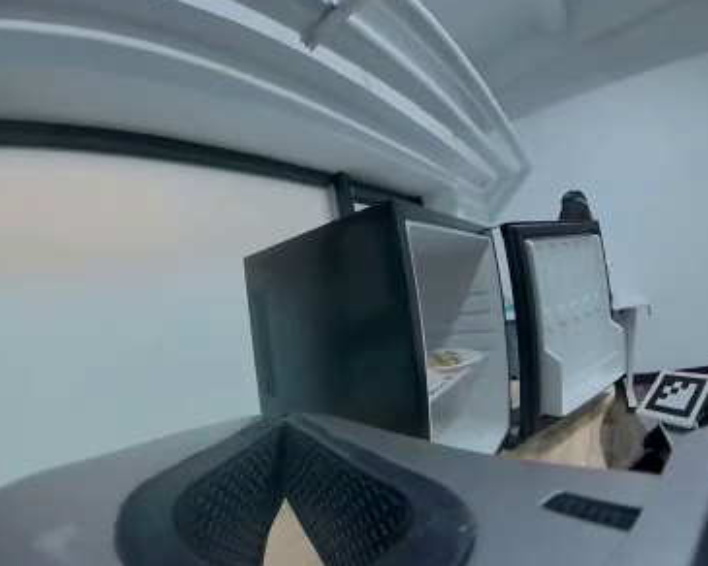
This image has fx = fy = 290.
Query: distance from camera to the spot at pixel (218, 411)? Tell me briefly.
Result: 898 millimeters or so.
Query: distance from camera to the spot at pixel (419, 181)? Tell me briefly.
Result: 1902 millimeters or so.
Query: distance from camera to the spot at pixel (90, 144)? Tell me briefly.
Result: 643 millimeters or so.
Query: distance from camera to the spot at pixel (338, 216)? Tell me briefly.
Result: 1531 millimeters or so.
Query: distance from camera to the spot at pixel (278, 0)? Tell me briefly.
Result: 630 millimeters or so.
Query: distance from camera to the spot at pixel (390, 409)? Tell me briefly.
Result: 342 millimeters or so.
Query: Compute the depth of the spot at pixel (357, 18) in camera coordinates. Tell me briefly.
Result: Looks like 787 millimeters.
